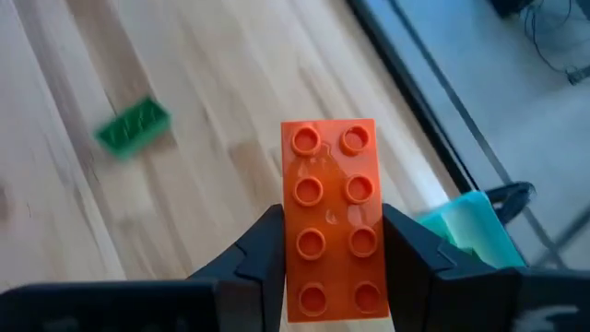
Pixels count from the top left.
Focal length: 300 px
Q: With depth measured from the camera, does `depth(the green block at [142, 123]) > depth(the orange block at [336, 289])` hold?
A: yes
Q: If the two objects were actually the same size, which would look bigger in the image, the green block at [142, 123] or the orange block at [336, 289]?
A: the orange block
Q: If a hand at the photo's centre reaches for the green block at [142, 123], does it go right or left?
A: left
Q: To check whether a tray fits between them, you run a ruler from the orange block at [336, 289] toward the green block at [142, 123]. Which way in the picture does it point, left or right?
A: left
